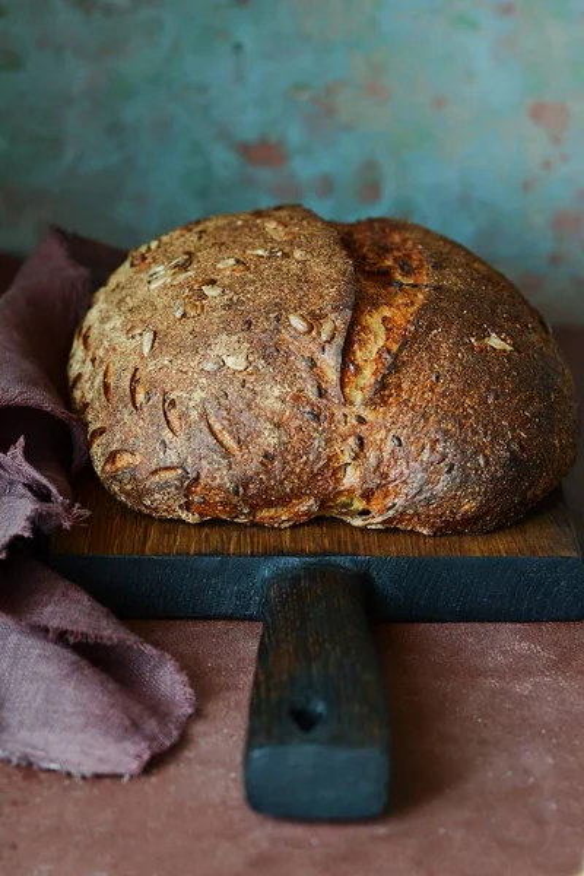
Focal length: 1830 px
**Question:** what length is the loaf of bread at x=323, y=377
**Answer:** Looks like 222mm.

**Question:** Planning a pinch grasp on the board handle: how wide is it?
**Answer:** Approximately 52mm.

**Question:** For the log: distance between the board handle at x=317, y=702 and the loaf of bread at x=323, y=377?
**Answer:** approx 158mm

